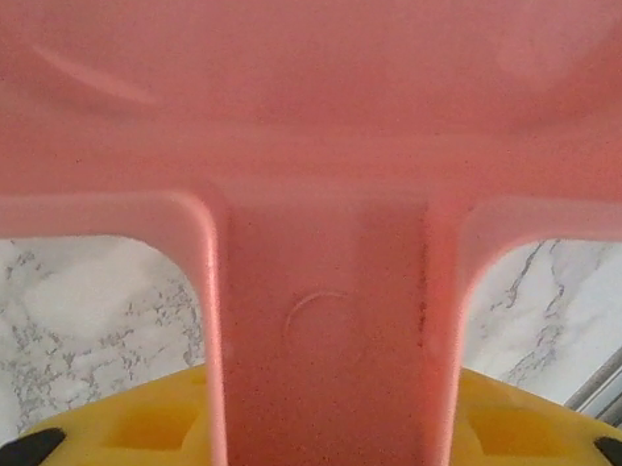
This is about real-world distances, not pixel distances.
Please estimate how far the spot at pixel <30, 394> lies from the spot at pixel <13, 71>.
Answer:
roughly 9.4 centimeters
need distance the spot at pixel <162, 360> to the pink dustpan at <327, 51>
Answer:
It comes to 9.0 centimeters.
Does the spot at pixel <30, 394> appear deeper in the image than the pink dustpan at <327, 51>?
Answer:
yes
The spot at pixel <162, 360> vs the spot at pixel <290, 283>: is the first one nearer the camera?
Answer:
no
